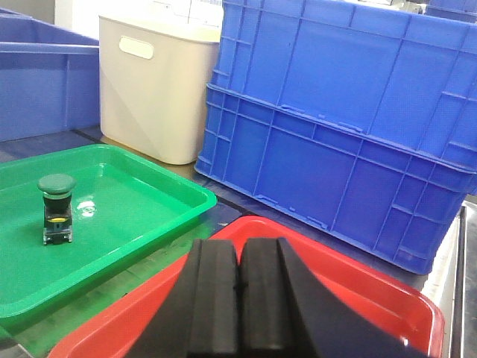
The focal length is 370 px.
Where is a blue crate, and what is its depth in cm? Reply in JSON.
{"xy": [390, 201], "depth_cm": 50.7}
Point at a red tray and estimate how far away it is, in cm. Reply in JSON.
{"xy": [396, 307], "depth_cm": 42.1}
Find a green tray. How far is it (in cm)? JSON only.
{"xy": [130, 201], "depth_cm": 54.1}
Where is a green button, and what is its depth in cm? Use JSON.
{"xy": [55, 184], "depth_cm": 40.5}
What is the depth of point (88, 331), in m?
0.296
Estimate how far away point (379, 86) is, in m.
0.481
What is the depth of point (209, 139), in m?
0.646
